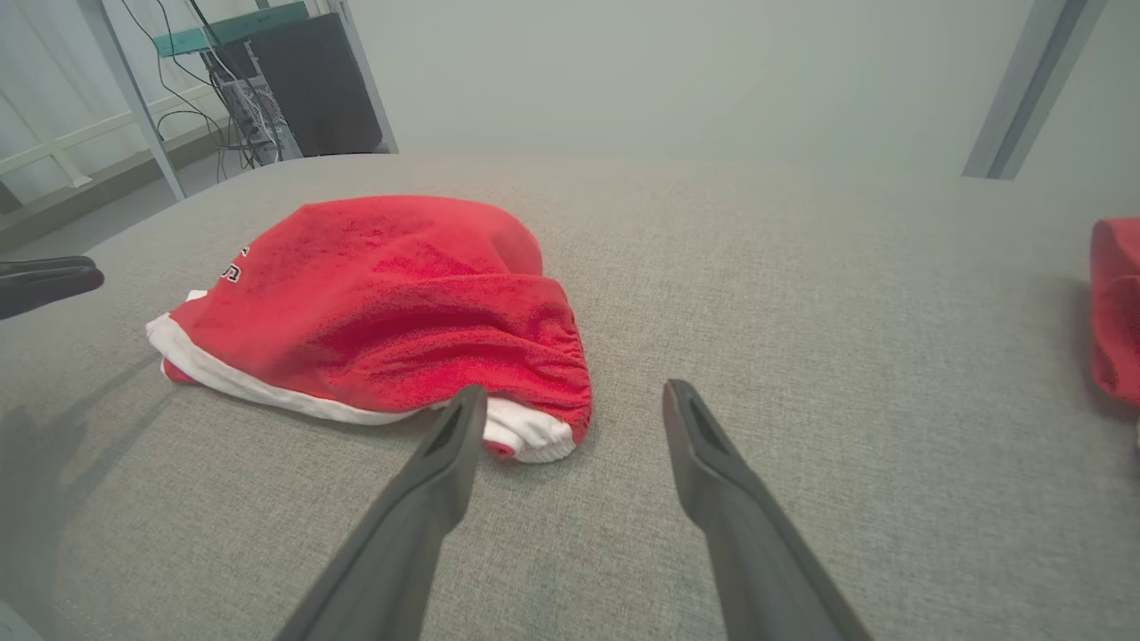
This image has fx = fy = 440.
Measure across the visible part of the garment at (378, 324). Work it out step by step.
Real span ≈ 9.7 cm
Edges: (357, 423), (406, 196)
Span in pixels = √((406 − 357)² + (423 − 196)²) = 232 px
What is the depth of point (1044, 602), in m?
0.125
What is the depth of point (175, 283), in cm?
32.4
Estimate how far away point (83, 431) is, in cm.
24.0
